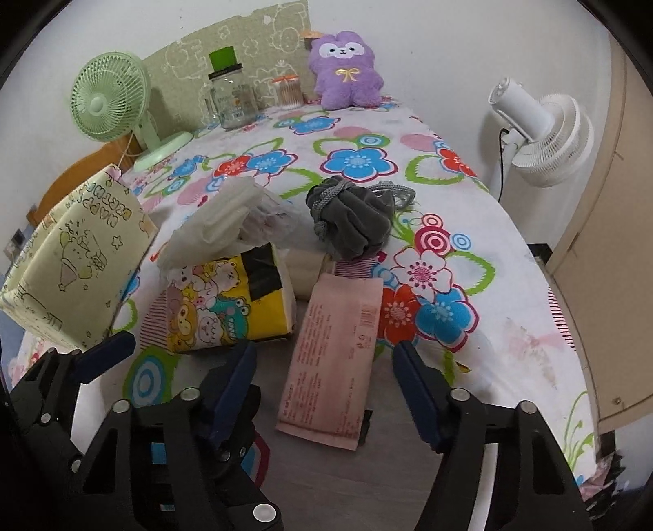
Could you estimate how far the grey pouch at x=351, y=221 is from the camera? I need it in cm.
Maybe 15.0cm.

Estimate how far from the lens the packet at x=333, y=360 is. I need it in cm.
11.7cm or so.

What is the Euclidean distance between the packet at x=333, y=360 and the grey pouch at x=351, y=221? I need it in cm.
Close to 8.2cm.

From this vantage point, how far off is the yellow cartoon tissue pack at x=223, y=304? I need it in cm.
Its depth is about 12.4cm.

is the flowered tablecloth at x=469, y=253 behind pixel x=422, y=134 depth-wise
no

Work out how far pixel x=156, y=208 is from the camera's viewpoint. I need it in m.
Estimated at 0.273m.

